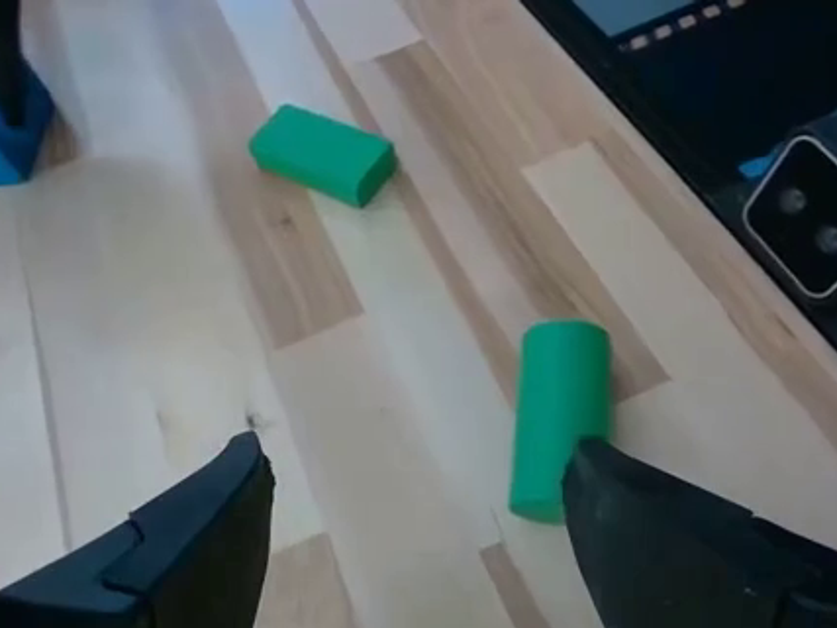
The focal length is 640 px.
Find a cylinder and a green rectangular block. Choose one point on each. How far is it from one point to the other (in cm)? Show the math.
Cylinder: pixel (567, 346), depth ≈ 20.2 cm
Green rectangular block: pixel (308, 148), depth ≈ 27.8 cm
Gap across the image ≈ 12.5 cm
Depth gap = 27.8 - 20.2 = 7.6 cm
Distance = √(gap across the image² + depth gap²) = √(12.5² + 7.6²) = 14.6 cm
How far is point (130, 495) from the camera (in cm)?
23.1
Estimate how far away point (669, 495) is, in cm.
8.1
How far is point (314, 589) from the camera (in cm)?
20.6
